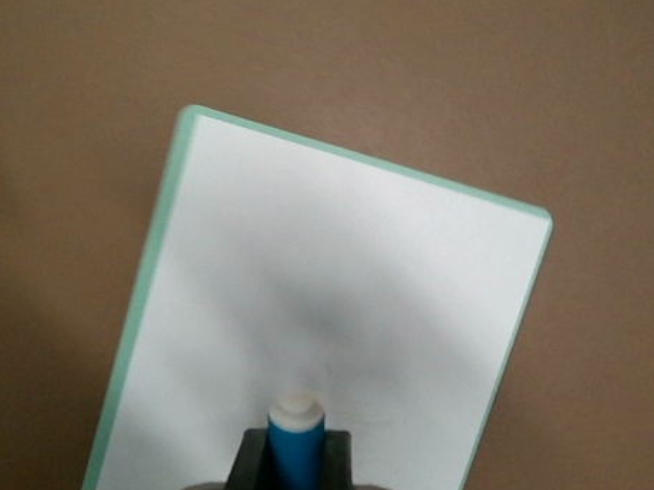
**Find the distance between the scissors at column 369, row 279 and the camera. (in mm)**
I can't spot any scissors.

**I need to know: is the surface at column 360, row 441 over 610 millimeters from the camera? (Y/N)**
N

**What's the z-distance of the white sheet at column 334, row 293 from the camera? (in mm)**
323 millimeters

